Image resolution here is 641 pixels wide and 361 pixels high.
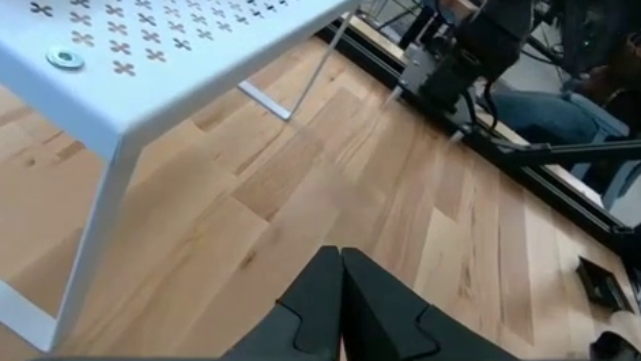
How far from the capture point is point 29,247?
23.3cm

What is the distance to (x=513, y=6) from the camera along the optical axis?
557 mm

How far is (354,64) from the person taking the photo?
64.7 cm

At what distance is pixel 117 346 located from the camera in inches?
8.73

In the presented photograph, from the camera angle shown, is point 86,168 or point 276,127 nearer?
point 86,168

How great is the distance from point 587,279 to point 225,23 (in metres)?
0.537

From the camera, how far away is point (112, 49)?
5.41 inches

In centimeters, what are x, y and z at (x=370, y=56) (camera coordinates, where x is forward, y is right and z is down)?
(64.9, 7.2, -17.9)

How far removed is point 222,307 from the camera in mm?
270

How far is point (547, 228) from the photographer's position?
599 mm

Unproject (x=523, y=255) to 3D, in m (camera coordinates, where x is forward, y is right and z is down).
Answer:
(0.513, 0.234, 0.087)

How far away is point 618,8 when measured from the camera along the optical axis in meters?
0.346

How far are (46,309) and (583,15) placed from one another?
0.421 m

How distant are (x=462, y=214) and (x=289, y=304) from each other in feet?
1.524

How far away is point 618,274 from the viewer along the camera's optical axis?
615 millimetres

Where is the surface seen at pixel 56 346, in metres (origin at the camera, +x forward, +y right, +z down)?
(0.206, -0.129, 0.081)

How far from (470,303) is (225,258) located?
234 mm

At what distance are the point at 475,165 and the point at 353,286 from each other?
0.574 m

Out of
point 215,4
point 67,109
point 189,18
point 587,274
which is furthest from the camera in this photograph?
point 587,274

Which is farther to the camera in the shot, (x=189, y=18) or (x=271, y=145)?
(x=271, y=145)

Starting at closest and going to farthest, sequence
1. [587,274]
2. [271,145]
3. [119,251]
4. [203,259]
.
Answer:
1. [119,251]
2. [203,259]
3. [271,145]
4. [587,274]

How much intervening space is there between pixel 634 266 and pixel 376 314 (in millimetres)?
740

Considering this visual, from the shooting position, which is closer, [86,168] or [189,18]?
[189,18]
